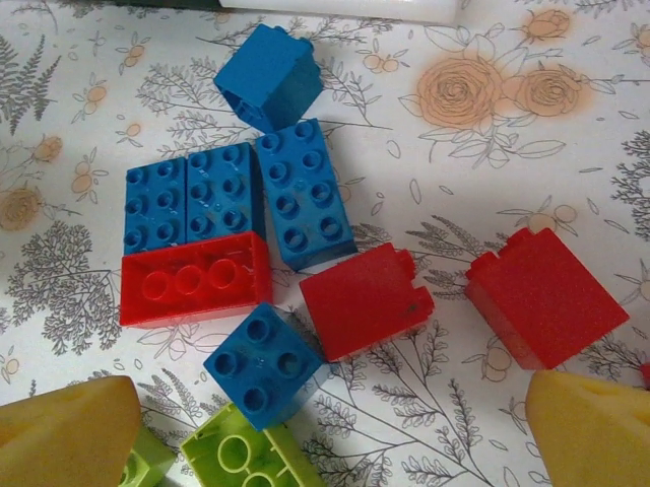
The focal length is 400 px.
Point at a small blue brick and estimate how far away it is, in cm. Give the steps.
Position in the image: (262, 363)
Opposite edges: (234, 401), (300, 334)
Span in pixels = √((300 - 234)² + (401 - 334)²) = 94 px
Actual span ≈ 3.2 cm
Distance = focal length × actual span / span in pixels = 400 × 3.2 / 94 = 13.6 cm
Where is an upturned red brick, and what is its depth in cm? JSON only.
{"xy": [195, 277], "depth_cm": 17.3}
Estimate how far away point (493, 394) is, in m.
0.154
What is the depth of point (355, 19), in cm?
22.1
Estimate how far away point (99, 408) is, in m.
0.079
